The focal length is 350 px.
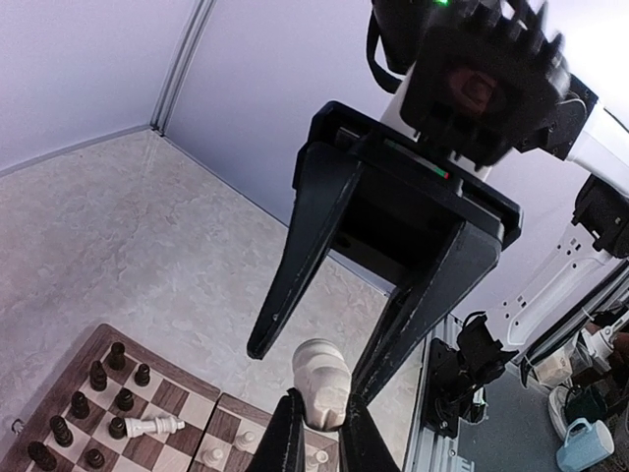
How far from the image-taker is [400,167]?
0.126 metres

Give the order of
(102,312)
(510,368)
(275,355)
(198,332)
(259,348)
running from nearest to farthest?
(259,348) < (102,312) < (198,332) < (275,355) < (510,368)

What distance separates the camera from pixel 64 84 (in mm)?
425

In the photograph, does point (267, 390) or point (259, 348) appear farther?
point (267, 390)

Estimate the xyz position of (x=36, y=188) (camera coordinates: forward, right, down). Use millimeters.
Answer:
(397, -415, -72)

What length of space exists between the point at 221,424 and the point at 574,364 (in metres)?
0.849

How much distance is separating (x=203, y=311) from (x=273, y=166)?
0.371 metres

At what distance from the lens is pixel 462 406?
50.4cm

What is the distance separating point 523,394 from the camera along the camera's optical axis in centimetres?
61.0

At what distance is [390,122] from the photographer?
13.8 centimetres

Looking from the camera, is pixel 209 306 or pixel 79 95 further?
pixel 79 95

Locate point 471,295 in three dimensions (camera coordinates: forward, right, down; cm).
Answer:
(68.0, 32.9, 12.4)

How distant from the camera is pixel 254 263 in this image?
1.750 ft

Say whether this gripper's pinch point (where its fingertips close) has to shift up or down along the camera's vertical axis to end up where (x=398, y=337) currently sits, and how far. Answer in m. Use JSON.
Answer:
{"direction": "up", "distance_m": 0.018}

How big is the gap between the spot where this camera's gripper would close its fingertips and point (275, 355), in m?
0.348

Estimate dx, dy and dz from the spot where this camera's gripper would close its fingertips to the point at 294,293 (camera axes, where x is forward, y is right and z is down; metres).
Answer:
(0.020, -0.008, -0.032)

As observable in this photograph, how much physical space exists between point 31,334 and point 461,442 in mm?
590

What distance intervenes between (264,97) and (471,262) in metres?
0.619

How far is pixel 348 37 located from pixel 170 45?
0.365 meters

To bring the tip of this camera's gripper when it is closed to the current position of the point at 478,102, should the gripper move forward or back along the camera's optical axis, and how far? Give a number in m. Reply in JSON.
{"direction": "back", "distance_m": 0.023}

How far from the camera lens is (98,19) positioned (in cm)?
40.0

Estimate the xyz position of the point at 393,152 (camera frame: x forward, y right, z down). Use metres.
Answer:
(0.130, 0.030, -0.032)

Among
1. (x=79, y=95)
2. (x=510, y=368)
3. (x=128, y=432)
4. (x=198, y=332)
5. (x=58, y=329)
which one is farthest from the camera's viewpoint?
(x=510, y=368)

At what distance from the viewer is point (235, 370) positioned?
37.8 centimetres

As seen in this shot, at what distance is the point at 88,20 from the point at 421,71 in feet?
1.875

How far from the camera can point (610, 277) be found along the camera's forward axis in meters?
0.534

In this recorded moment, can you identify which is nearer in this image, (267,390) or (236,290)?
(267,390)
